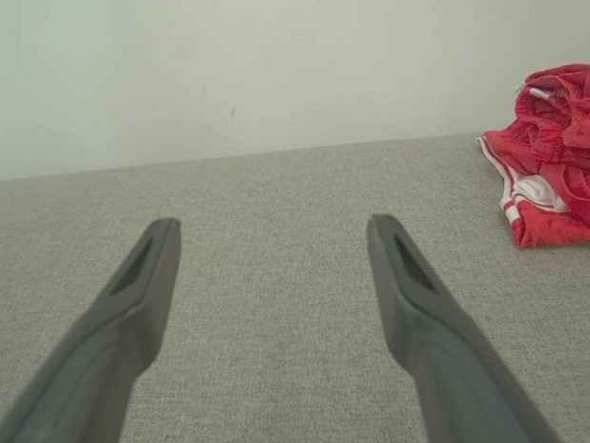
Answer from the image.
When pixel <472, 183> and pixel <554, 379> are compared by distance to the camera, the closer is pixel <554, 379>.
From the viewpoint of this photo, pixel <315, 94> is 624 mm away.
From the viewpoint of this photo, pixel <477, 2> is 559 mm away.
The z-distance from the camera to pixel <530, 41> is 576 mm.
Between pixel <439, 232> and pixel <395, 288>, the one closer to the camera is pixel <395, 288>.
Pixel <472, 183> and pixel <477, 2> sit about 305 mm from each other.
